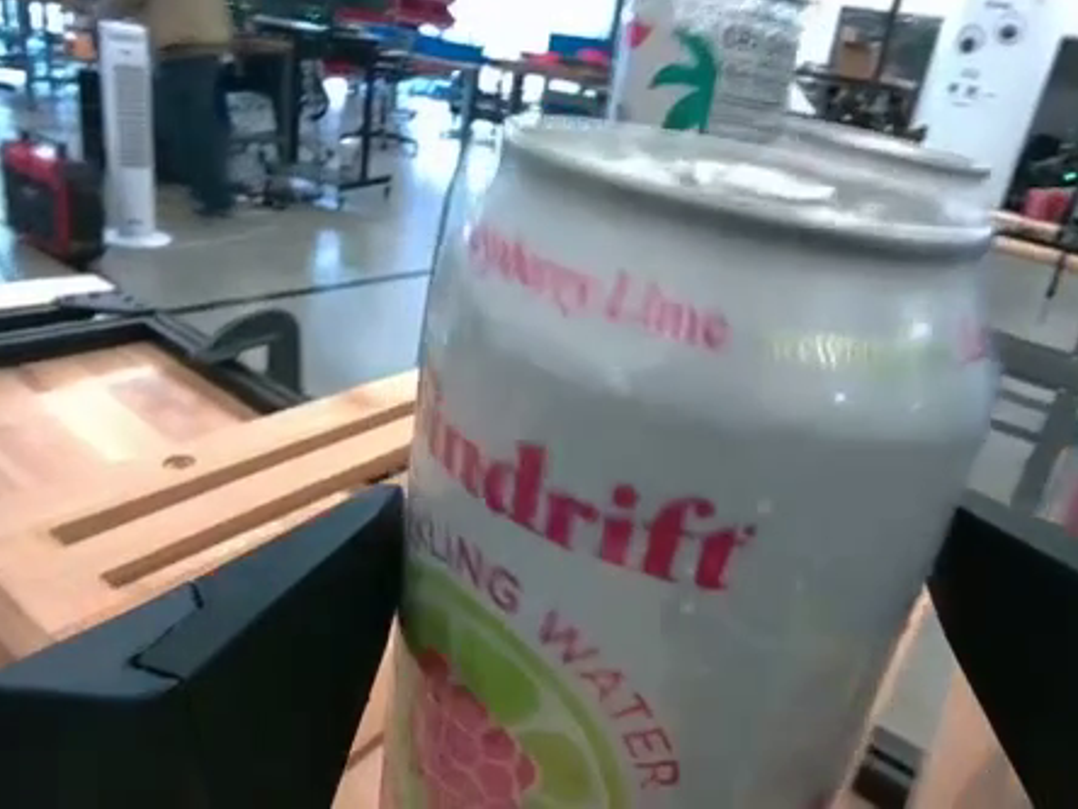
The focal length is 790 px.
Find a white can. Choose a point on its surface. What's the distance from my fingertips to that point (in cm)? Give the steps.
Where the fingertips would meet: pixel (672, 507), depth ≈ 10.9 cm
White can: pixel (484, 666), depth ≈ 8.3 cm
Forward = object depth - fingertip depth = 8.3 - 10.9 = -2.6 cm
Right of the fingertips ≈ -2.2 cm
Down from the fingertips ≈ 1.3 cm
Straight-line distance = √(forward² + right² + down²) = √((-2.6)² + (-2.2)² + 1.3²) = 3.6 cm
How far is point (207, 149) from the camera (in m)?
3.865
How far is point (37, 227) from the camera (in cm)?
309.2
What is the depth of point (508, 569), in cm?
7.8
